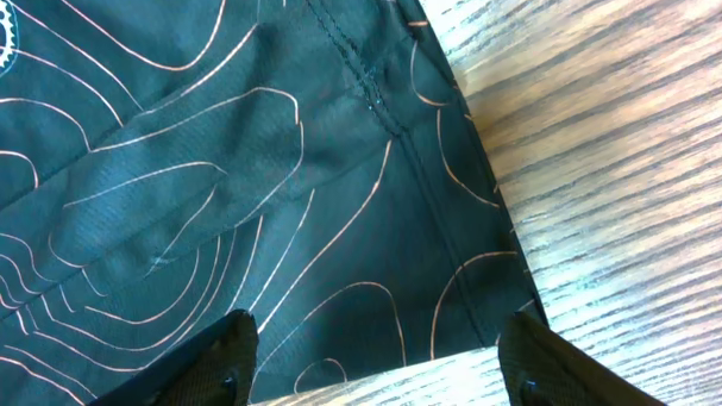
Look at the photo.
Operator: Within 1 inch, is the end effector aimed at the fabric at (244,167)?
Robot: no
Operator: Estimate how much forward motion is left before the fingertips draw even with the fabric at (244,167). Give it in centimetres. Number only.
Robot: 5.0
